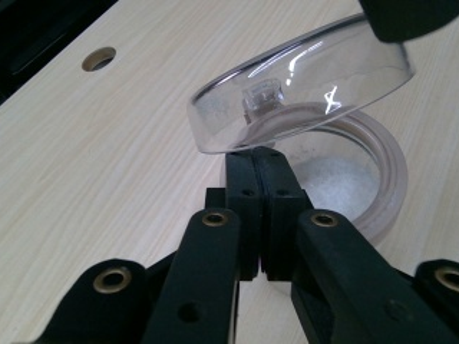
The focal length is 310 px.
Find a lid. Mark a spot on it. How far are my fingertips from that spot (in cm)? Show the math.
Where the fingertips would meet: pixel (258, 177), depth ≈ 11.2 cm
Lid: pixel (330, 70), depth ≈ 9.0 cm
Ahead = object depth − fingertip depth = 9.0 − 11.2 = -2.2 cm
Right of the fingertips ≈ 1.9 cm
Down from the fingertips ≈ -3.2 cm
Total distance = √(ahead² + right² + down²) = √((-2.2)² + 1.9² + (-3.2)²) = 4.3 cm
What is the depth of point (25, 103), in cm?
39.5
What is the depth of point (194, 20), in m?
0.404
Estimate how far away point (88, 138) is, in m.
0.327
